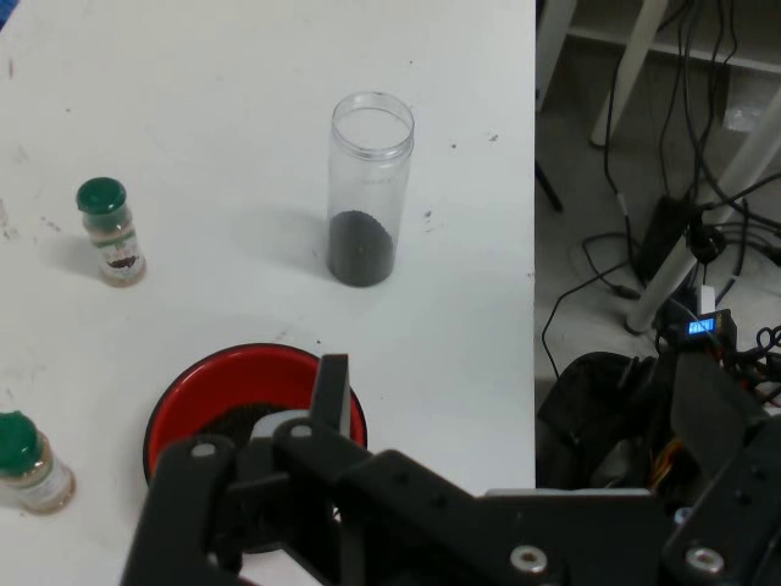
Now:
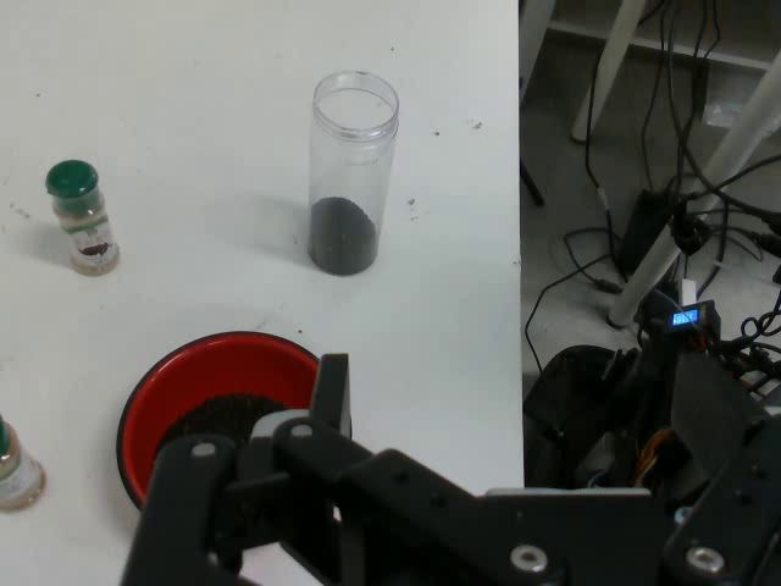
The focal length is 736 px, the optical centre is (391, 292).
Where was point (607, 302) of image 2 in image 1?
[625, 308]
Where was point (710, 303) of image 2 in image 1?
[726, 312]
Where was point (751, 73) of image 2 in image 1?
[771, 78]
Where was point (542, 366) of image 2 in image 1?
[559, 373]
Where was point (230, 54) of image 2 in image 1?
[252, 69]
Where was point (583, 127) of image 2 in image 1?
[603, 132]
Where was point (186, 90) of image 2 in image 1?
[209, 105]
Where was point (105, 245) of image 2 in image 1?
[132, 258]
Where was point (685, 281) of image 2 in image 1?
[704, 287]
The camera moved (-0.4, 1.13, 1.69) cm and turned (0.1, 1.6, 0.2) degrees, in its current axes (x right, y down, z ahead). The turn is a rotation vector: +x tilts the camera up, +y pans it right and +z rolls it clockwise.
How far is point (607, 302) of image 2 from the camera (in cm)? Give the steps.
Match in image 1: (625, 308)
Lens distortion: small
With the camera's turn undone = (625, 308) rotated by (-0.1, -1.6, -0.2) degrees = (603, 308)
Parallax in y = 308 - 302 = 6 px, too small to triangulate
Estimated depth ≈ 133.6 cm
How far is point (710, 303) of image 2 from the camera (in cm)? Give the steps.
Match in image 1: (726, 312)
Lens distortion: small
With the camera's turn undone = (726, 312) rotated by (-0.1, -1.6, -0.2) degrees = (702, 312)
Parallax in y = 312 - 303 = 9 px, too small to triangulate
Estimated depth ≈ 94.8 cm
